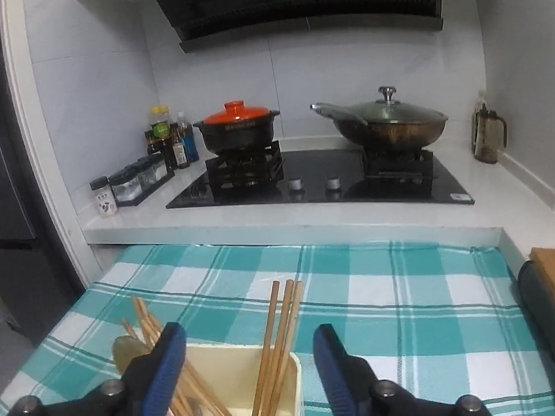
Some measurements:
The real width of the red-lidded pot at (x=243, y=126) is roughly twenty centimetres.
The range from the camera to the red-lidded pot at (x=243, y=126) is seventy-four centimetres.
